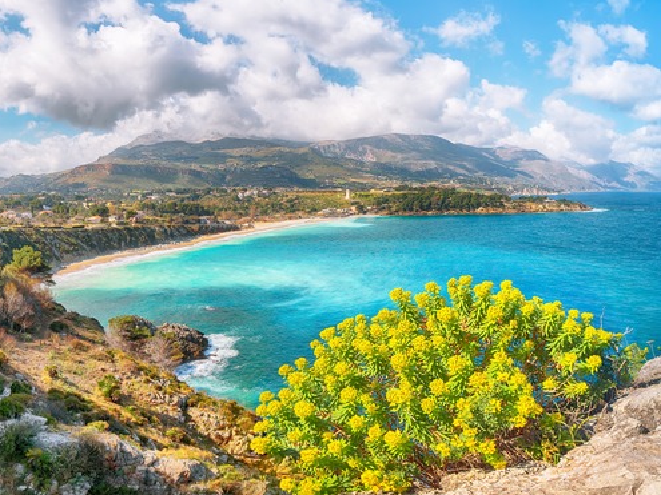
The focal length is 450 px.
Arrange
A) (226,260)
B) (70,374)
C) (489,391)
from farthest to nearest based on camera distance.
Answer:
1. (226,260)
2. (70,374)
3. (489,391)

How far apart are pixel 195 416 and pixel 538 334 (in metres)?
19.9

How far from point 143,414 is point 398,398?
18.8m

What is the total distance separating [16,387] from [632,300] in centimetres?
4663

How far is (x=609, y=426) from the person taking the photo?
5.59 m

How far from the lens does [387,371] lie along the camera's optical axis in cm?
720

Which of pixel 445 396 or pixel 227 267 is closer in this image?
pixel 445 396

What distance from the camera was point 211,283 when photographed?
64622 mm

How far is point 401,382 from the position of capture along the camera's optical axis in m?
6.22

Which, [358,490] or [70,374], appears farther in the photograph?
[70,374]

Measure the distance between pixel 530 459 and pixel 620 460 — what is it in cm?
155

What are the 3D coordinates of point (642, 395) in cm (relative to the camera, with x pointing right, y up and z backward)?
(431, -204, -568)

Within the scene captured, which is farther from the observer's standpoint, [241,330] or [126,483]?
[241,330]

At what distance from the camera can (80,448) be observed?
14.1m

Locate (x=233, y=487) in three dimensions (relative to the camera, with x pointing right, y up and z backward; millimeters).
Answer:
(-3051, -7787, -15052)

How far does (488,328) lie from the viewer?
6454mm

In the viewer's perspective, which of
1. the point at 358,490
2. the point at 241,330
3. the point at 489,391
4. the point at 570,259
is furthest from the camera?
the point at 570,259

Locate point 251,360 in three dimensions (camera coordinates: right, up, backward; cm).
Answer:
(-564, -850, -3483)

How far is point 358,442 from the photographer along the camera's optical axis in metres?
6.89

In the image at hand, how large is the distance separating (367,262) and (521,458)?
7079cm

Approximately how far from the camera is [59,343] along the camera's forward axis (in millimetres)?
30836

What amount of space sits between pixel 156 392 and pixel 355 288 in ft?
117

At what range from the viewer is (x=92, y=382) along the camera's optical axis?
78.8 ft
